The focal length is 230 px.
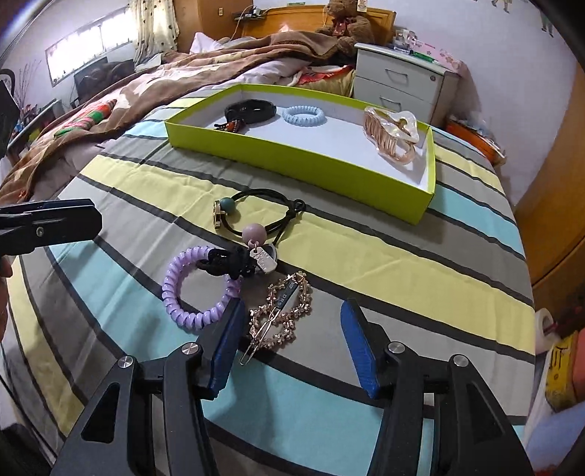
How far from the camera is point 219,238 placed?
0.153 metres

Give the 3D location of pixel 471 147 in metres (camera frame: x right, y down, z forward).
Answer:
(0.297, -0.155, 0.270)

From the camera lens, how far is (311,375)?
0.101m

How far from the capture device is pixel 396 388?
55 mm

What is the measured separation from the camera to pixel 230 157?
8.02 inches

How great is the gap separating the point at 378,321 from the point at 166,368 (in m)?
0.108

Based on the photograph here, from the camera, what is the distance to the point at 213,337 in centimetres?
8.1

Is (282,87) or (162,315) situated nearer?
(162,315)

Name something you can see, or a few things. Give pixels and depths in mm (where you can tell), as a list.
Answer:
- black charm tie (256, 216)
- striped bedsheet (367, 257): 143 mm
- watch band (252, 109)
- purple coil tie (192, 291)

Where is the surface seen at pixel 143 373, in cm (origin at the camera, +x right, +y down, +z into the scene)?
(-5.6, 5.0, 6.0)

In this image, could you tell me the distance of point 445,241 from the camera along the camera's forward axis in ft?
0.496

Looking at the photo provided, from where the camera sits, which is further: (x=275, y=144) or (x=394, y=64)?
(x=394, y=64)

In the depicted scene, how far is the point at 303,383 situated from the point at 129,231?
0.567ft

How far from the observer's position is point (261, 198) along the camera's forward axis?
17.5cm

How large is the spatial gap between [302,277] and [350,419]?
8.5 centimetres

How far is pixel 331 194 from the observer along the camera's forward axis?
7.02 inches

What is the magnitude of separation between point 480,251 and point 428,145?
12.0cm

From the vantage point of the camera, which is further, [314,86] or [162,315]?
[314,86]
